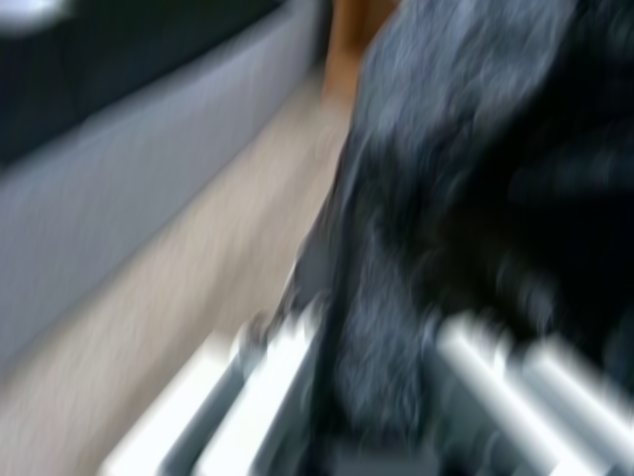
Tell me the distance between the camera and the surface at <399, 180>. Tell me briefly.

Roughly 120 millimeters.

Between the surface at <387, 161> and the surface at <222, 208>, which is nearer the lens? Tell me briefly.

The surface at <387, 161>, I think.

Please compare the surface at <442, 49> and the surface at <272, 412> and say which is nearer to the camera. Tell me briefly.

The surface at <272, 412>, by the look of it.

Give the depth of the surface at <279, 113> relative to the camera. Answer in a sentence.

It's about 884 millimeters away.

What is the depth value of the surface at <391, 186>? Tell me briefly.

Depth: 118 millimeters.

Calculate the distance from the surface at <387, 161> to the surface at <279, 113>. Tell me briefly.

Roughly 810 millimeters.

